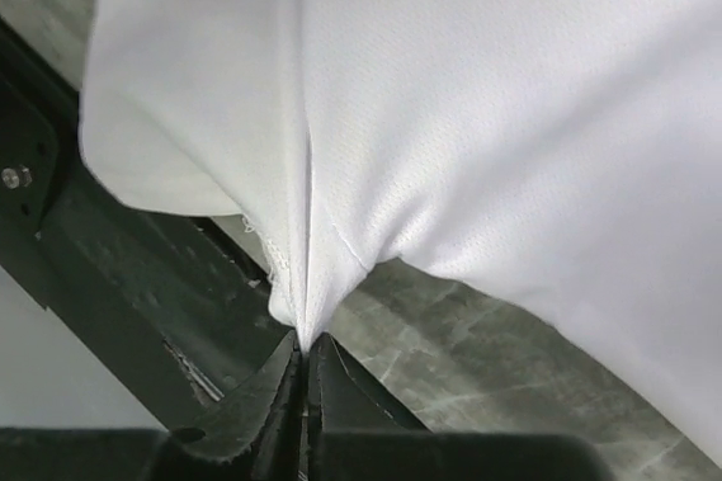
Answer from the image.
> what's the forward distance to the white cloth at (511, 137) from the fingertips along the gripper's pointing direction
0.026m along the approach axis.
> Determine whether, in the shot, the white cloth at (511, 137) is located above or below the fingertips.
The white cloth at (511, 137) appears above the fingertips in the shot.
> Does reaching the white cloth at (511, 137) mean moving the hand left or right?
Right, judging by the image.
